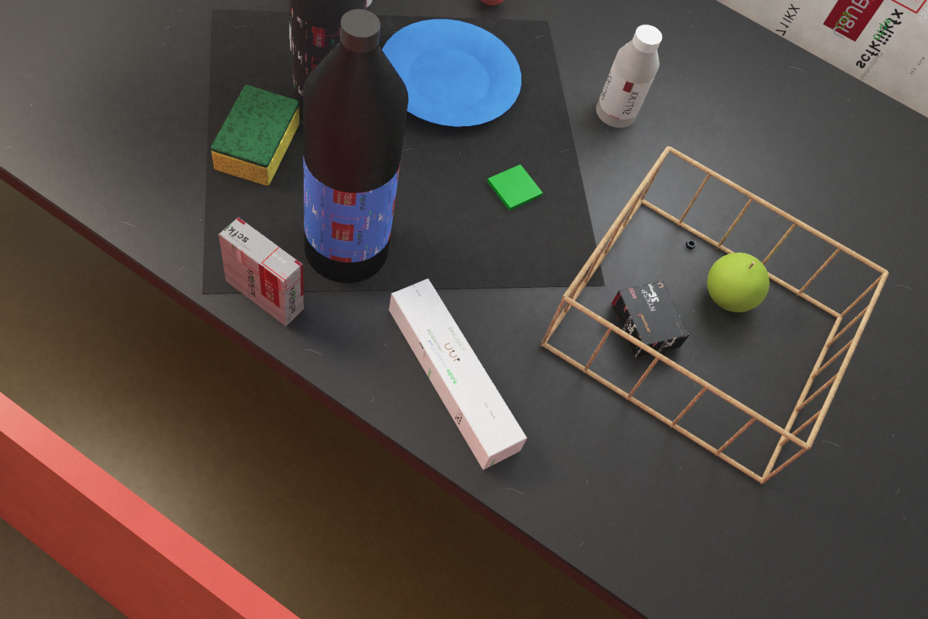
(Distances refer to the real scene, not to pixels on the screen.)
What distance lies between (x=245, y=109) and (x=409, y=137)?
0.186 meters

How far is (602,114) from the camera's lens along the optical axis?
109.7cm

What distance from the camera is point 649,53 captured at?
1.012 m

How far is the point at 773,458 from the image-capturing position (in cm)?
90.3

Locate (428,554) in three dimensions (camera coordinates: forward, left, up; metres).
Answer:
(1.573, 0.061, -0.426)

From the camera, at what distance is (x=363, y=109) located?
726mm

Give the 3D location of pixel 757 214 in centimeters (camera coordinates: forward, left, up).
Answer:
(106.5, -34.5, 11.1)

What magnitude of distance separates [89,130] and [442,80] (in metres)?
0.404

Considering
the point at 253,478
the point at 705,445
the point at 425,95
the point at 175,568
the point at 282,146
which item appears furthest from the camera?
the point at 253,478

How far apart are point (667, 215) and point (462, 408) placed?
1.186 feet

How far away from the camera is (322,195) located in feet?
2.683

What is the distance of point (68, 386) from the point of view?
1628mm

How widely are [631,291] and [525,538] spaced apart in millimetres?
283

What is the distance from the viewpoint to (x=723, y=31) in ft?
3.985

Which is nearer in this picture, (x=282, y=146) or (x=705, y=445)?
(x=705, y=445)

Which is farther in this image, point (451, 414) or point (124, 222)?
point (124, 222)

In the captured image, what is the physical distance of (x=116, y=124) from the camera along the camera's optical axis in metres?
0.994
